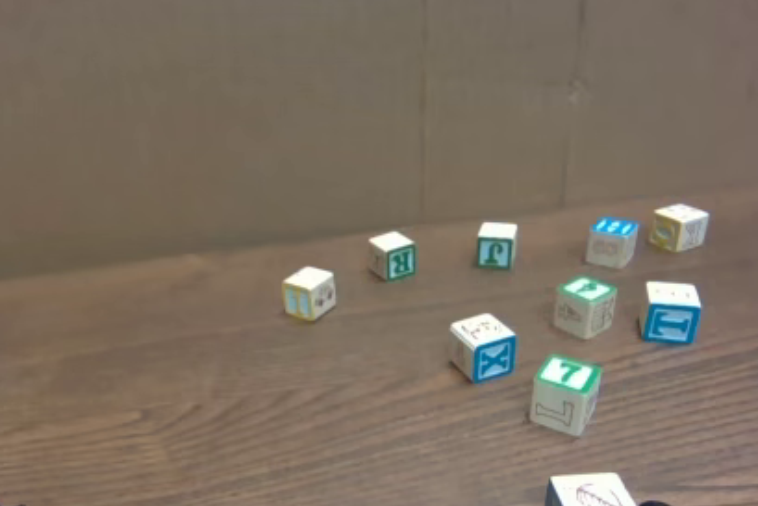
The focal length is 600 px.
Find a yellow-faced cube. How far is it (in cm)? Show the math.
Pixel: (310, 291)
Edges: (309, 267), (309, 319)
Size in the image = 319 - 267 = 52 px
Physical size ~ 4.1 cm
Depth = focal length * physical size / size in the image = 600 * 4.1 / 52 = 47.3 cm
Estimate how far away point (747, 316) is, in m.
0.42
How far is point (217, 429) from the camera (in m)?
0.38
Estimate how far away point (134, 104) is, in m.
0.56
